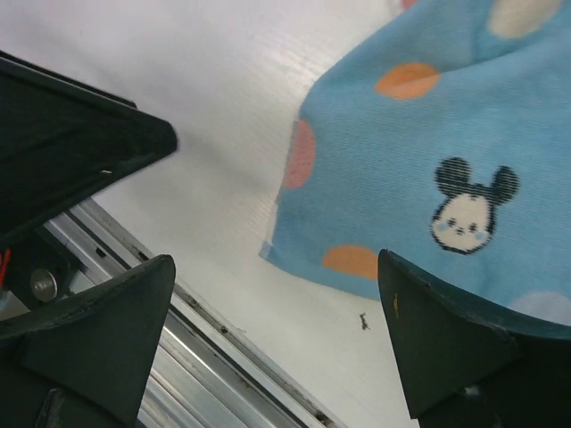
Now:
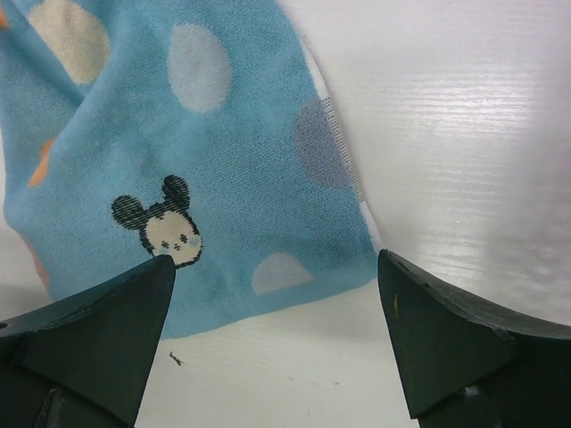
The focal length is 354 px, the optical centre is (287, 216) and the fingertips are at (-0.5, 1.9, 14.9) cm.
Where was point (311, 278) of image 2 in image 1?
out of view
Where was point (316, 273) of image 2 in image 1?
out of view
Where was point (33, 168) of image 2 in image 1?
[374, 77]
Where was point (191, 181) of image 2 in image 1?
[526, 185]
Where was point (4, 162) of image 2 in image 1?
[347, 54]
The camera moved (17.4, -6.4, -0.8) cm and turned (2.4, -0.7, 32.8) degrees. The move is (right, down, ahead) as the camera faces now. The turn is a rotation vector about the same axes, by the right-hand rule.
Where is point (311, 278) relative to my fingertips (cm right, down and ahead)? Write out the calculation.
In image 1: out of view, so can't triangulate
Depth: about 21.3 cm
Right of the camera = (x - centre x) * depth / focal length = (311 - 287) * 21.3 / 354 = 1.4 cm
Down from the camera = (y - centre y) * depth / focal length = (278 - 216) * 21.3 / 354 = 3.7 cm
From the fingertips = (right, down, depth) - fingertips = (1.4, 3.7, 21.3) - (-0.5, 1.9, 14.9) = (1.9, 1.8, 6.4) cm
Would closing now pinch that exact spot? no
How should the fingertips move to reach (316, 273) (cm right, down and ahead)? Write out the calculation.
In image 1: out of view, so can't triangulate
Depth: about 21.1 cm
Right of the camera = (x - centre x) * depth / focal length = (316 - 287) * 21.1 / 354 = 1.7 cm
Down from the camera = (y - centre y) * depth / focal length = (273 - 216) * 21.1 / 354 = 3.4 cm
From the fingertips = (right, down, depth) - fingertips = (1.7, 3.4, 21.1) - (-0.5, 1.9, 14.9) = (2.2, 1.5, 6.2) cm
Would closing now pinch that exact spot? no
